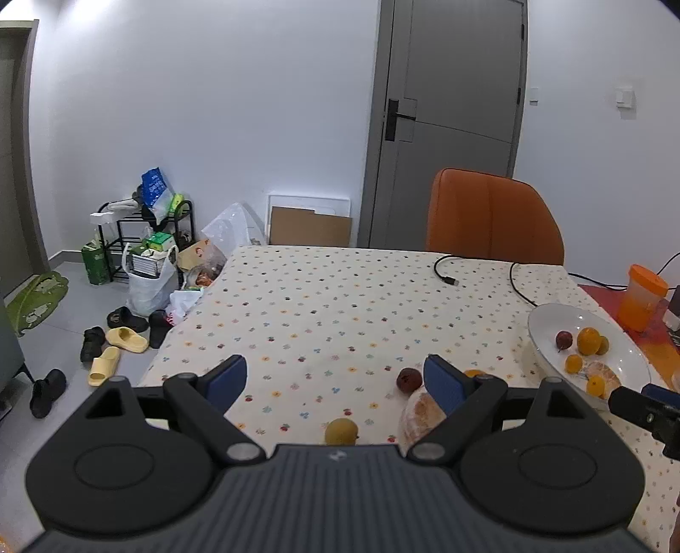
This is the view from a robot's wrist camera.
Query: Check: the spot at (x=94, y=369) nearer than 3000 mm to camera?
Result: Yes.
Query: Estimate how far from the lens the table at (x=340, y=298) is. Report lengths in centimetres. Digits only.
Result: 43.4
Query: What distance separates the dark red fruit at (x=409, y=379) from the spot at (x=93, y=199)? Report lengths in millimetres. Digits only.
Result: 2373
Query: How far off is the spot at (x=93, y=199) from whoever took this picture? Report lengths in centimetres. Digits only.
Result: 168.4
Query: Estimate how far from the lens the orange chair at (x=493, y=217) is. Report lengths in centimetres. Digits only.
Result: 75.9
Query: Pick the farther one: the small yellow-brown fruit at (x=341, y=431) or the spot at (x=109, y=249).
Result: spot at (x=109, y=249)
